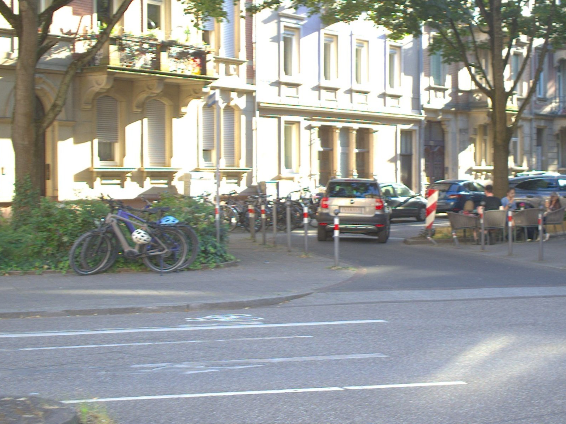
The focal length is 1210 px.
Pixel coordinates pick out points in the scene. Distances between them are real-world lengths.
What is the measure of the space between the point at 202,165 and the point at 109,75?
5.66 meters

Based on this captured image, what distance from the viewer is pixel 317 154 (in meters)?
44.3

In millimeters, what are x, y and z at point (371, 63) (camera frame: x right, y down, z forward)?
(3492, -5859, 48041)

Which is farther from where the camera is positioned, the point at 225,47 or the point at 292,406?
the point at 225,47

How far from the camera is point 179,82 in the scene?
124ft

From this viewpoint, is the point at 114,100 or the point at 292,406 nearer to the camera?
the point at 292,406

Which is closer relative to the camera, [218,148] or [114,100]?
[114,100]

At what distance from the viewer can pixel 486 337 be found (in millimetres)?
12159

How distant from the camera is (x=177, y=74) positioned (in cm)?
3581

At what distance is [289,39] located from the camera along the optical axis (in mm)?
42759

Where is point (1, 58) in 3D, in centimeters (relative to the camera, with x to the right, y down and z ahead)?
(-738, -402, 3173)

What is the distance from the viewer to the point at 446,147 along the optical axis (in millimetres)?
53356

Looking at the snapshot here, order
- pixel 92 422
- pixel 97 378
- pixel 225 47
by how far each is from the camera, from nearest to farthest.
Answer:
pixel 92 422 < pixel 97 378 < pixel 225 47

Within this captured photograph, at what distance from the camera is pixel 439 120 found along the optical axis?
5278 cm

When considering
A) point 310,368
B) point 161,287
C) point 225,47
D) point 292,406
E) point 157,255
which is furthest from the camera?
point 225,47

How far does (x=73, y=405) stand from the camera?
7.81 meters

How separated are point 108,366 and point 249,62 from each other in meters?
31.3

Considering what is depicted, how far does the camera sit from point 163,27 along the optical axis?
3888 cm

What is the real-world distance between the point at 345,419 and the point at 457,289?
10.3 meters

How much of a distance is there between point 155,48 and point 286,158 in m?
8.74

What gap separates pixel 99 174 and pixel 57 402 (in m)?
27.2

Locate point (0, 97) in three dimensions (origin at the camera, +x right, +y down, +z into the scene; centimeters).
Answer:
(-742, -299, 3175)

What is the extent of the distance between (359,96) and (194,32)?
1175cm
